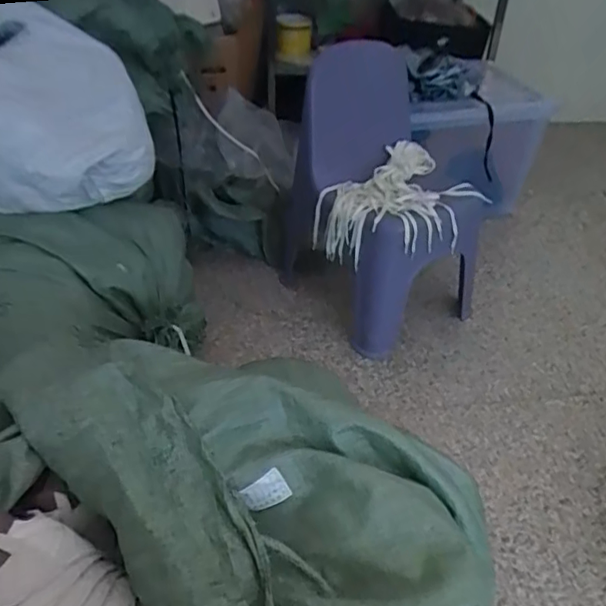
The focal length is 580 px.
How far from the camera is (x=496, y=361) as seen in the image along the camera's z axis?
1.30 metres

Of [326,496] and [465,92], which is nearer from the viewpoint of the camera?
[326,496]

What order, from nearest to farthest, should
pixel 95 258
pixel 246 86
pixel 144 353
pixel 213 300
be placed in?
pixel 144 353
pixel 95 258
pixel 213 300
pixel 246 86

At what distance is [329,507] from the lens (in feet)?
2.11

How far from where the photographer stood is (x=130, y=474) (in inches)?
22.33

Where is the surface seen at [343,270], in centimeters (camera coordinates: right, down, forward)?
(9.8, -7.9, 139.8)

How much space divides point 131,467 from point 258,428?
6.07 inches

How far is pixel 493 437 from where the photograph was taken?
1128 mm

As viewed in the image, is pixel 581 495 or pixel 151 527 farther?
pixel 581 495

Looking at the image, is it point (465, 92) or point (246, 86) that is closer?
point (465, 92)

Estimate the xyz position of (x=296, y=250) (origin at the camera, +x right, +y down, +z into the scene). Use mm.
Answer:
(-16, -131, 1432)

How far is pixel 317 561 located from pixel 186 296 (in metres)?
0.62

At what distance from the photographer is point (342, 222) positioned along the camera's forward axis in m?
1.18

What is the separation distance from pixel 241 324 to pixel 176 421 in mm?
741

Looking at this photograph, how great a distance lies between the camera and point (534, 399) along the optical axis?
121.2cm

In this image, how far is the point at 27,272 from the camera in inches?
37.17

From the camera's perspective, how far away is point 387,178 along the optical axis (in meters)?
1.26

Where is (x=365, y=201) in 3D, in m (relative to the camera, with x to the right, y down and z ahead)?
(0.129, -0.208, 1.185)

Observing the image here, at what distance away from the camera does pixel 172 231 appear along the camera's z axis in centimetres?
107.4

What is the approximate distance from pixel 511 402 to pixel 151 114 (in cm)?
104.8

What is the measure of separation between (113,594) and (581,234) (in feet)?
5.13

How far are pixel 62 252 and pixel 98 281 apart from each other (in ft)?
0.25

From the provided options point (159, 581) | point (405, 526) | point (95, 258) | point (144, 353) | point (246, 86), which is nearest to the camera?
point (159, 581)
